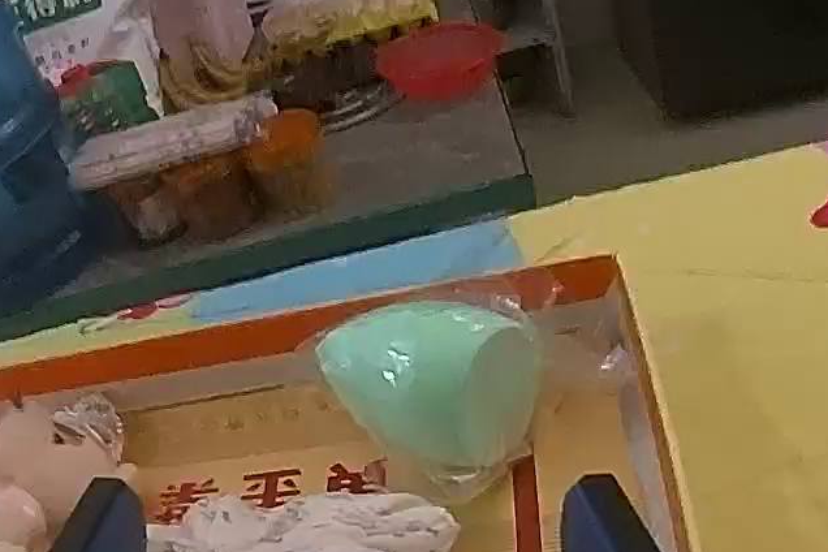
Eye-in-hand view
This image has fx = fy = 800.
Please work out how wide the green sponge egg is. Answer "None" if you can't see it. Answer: 2.0 in
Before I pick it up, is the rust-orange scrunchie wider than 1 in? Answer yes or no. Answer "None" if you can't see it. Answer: None
